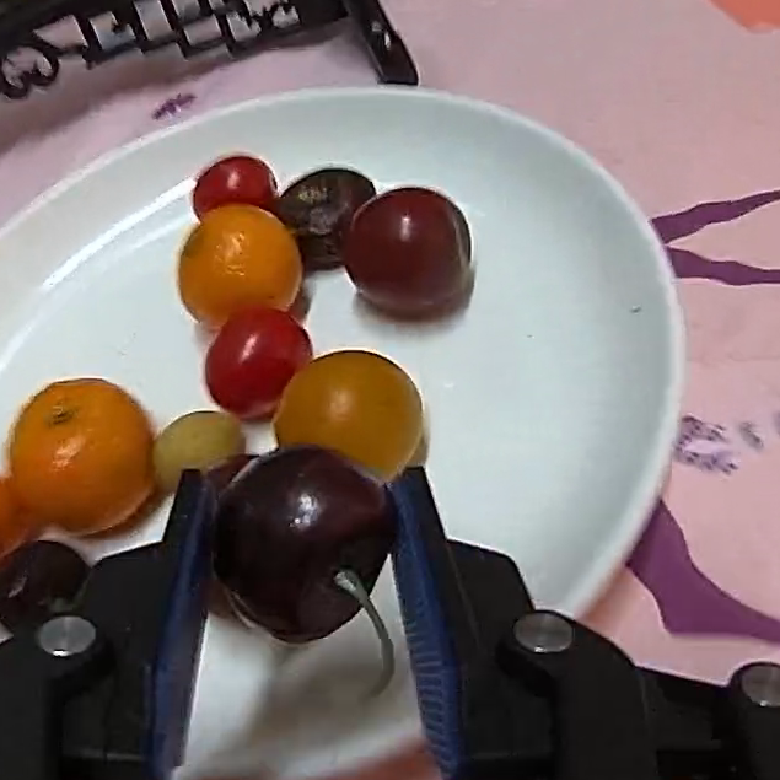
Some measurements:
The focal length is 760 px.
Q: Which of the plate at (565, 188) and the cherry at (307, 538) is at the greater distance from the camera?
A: the plate
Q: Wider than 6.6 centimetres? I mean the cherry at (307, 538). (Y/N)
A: N
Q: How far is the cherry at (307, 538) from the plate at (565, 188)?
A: 158 millimetres
